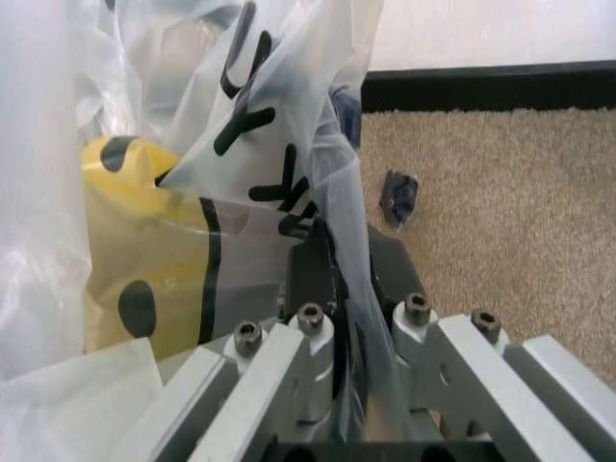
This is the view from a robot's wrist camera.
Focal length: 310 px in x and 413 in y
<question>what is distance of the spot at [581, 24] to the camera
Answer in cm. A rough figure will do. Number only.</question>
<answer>31</answer>
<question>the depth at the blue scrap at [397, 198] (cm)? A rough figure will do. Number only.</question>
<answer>39</answer>
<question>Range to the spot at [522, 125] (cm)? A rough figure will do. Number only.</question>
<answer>38</answer>
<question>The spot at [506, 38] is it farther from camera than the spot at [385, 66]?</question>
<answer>No.</answer>
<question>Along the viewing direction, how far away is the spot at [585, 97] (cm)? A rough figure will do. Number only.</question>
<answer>36</answer>
